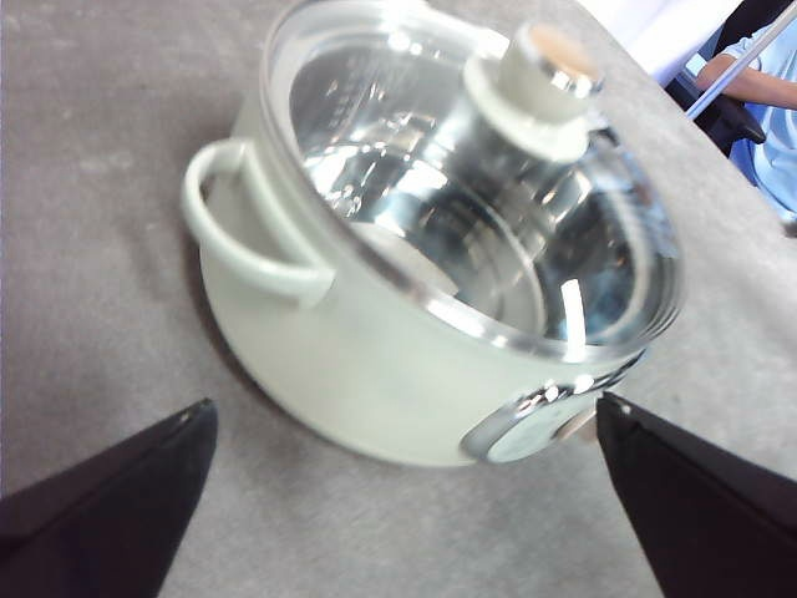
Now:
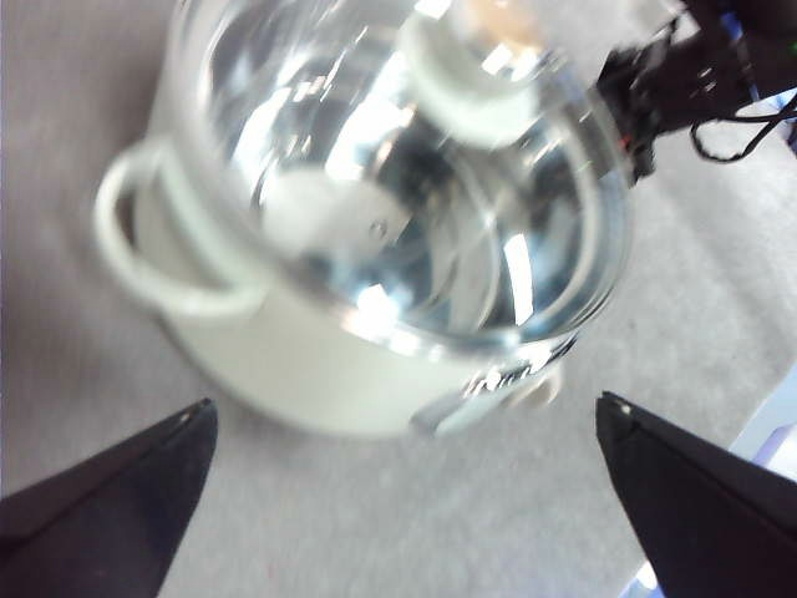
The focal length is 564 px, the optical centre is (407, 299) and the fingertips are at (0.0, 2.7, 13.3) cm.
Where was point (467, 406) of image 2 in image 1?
[521, 428]
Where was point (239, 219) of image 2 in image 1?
[318, 198]
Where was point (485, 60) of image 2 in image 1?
[554, 76]
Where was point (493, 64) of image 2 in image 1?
[560, 80]
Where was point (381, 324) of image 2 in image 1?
[445, 305]
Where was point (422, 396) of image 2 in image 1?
[477, 407]
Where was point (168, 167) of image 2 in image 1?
[252, 157]
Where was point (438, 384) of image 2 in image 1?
[496, 391]
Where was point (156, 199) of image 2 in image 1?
[236, 190]
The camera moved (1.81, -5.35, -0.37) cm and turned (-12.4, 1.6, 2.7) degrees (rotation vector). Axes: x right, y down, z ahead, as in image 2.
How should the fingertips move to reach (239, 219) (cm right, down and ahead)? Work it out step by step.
Same point in image 1: (318, 198)
Lens distortion: small
Without the rotation = (318, 198) rotated by (12.4, -1.6, -2.7) degrees = (287, 69)
Parallax in y = 69 - 219 = -150 px
Pixels from centre = 69 - 299 = -230 px
Depth = (focal length * move down - pixels from centre * move ahead) / parallax = (564 * (-5.35) - (-230) * (-0.37)) / (-150) = (-3017.4 - 85.1) / (-150) = -3102.5 / (-150) = 20.7 cm
Right of the camera = (x - centre x) * depth / focal length = (239 - 407) * 20.7 / 564 = -6.2 cm
Down from the camera = (y - centre y) * depth / focal length = (219 - 299) * 20.7 / 564 = -2.9 cm
From the fingertips = (right, down, depth) - fingertips = (-6.2, -2.9, 20.7) - (0.0, 2.7, 13.3) = (-6.2, -5.6, 7.4) cm
Would closing now pinch that exact spot? no
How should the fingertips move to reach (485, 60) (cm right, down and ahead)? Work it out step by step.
Same point in image 1: (554, 76)
Lens distortion: small
Without the rotation = (554, 76) rotated by (12.4, -1.6, -2.7) degrees = (539, -86)
Parallax in y = -86 - 60 = -146 px
Pixels from centre = -86 - 299 = -385 px
Depth = (focal length * move down - pixels from centre * move ahead) / parallax = (564 * (-5.35) - (-385) * (-0.37)) / (-146) = (-3017.4 - 142.45) / (-146) = -3159.85 / (-146) = 21.6 cm
Right of the camera = (x - centre x) * depth / focal length = (485 - 407) * 21.6 / 564 = 3.0 cm
Down from the camera = (y - centre y) * depth / focal length = (60 - 299) * 21.6 / 564 = -9.2 cm
From the fingertips = (right, down, depth) - fingertips = (3.0, -9.2, 21.6) - (0.0, 2.7, 13.3) = (3.0, -11.9, 8.3) cm
Would closing now pinch that exact spot? no
